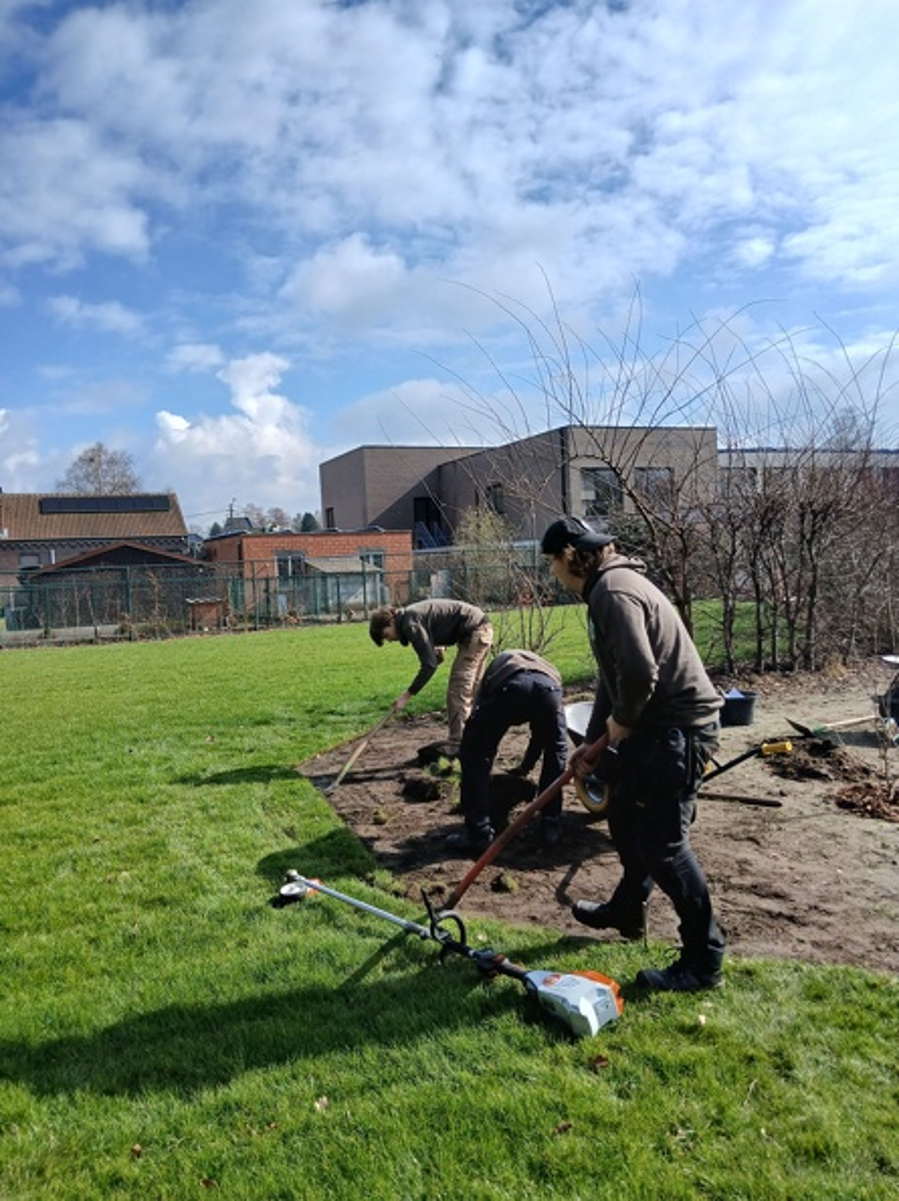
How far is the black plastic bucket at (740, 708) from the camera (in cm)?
755.9
